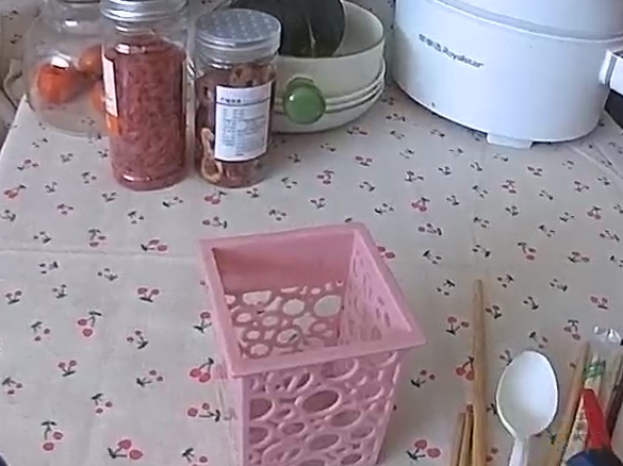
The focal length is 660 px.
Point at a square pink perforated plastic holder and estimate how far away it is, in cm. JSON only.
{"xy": [314, 322], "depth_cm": 32.7}
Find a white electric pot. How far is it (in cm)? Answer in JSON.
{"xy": [510, 15], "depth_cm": 46.0}
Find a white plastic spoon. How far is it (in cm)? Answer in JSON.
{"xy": [527, 395], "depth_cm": 34.0}
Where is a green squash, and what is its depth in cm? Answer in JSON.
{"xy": [309, 10], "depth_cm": 49.6}
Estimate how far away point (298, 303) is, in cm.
31.5
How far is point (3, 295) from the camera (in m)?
0.380
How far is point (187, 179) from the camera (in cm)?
47.9
